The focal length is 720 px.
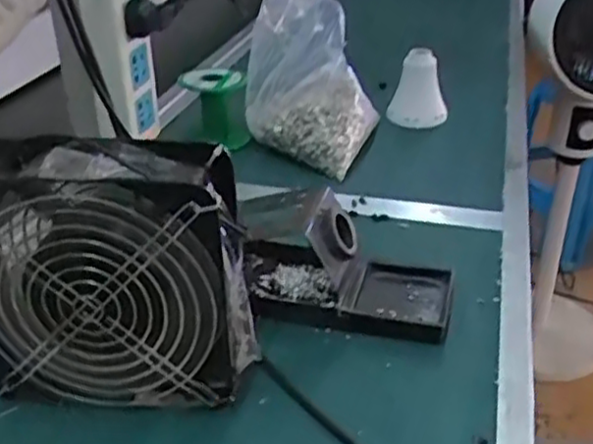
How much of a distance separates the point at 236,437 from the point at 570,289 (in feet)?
5.00

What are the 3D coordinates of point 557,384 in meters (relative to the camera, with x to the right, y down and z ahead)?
(0.543, 0.339, 1.512)

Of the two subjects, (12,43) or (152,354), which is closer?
(152,354)

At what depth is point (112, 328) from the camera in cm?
39.5

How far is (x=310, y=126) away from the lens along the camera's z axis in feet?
2.19

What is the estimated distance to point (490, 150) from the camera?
0.71 metres

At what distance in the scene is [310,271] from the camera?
0.53 m

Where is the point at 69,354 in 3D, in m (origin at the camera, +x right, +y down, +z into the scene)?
(-0.128, 0.075, 0.408)

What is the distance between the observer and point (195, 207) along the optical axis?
0.36 metres

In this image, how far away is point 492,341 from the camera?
0.46m

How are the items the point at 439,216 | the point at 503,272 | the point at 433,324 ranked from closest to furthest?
the point at 433,324 → the point at 503,272 → the point at 439,216

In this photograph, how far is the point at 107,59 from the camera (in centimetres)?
57.5

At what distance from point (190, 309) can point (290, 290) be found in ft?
0.44

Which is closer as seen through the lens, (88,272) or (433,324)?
(88,272)

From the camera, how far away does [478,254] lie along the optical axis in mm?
562

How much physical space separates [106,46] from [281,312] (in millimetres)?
257

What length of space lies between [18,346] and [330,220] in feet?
0.67

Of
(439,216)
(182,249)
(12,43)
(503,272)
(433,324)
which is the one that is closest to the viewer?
(182,249)

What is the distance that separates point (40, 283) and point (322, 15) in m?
0.41

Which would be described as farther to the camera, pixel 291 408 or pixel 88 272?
pixel 291 408

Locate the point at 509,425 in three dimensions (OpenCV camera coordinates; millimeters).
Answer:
(120, 115, 410)

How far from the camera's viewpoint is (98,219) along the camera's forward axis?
36.6 cm

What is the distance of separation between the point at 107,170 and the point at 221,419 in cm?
15.9
